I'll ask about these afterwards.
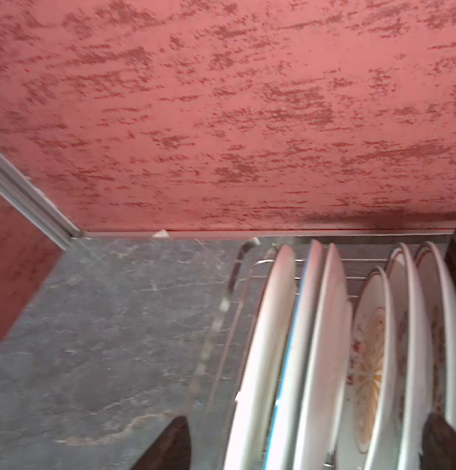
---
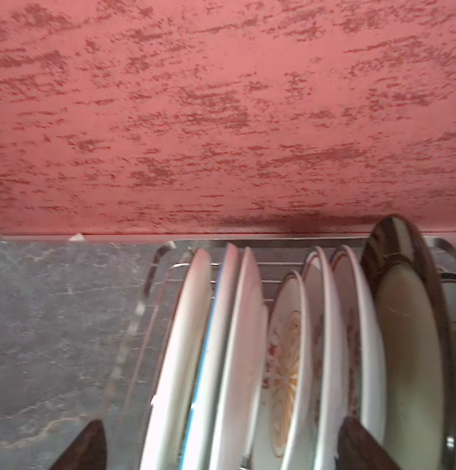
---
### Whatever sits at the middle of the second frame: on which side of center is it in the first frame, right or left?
right

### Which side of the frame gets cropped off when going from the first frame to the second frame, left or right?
left

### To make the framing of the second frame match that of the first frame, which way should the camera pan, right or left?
left

